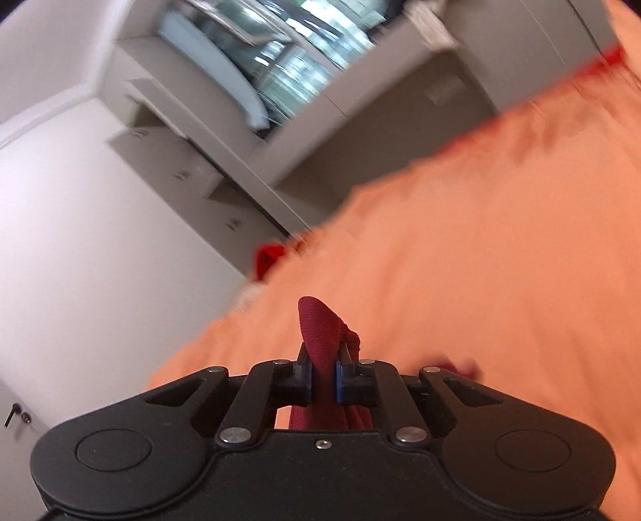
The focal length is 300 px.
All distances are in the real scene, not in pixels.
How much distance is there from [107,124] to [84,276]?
4.059 feet

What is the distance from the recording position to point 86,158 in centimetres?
145.5

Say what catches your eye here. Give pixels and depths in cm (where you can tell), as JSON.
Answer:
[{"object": "orange bedspread", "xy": [481, 261], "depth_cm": 28.8}, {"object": "dark red garment", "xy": [319, 329]}, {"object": "grey cabinet", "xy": [192, 176], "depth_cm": 204.0}]

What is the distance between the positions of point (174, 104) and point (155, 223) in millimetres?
795

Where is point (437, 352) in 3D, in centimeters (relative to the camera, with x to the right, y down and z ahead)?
(10.6, 7.1, 26.4)

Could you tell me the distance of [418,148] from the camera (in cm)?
187.9

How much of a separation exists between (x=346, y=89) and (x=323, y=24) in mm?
1084

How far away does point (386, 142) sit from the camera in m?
1.92

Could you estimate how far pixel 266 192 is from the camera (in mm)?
1772

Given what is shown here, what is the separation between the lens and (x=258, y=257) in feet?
4.37

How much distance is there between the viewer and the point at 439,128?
5.678 feet

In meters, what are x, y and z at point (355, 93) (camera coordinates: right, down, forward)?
(0.150, -0.922, 1.291)

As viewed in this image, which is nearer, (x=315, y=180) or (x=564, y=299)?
(x=564, y=299)

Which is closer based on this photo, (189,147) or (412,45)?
(412,45)

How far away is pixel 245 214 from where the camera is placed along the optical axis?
2272mm

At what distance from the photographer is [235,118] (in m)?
1.82

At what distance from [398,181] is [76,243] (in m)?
1.77
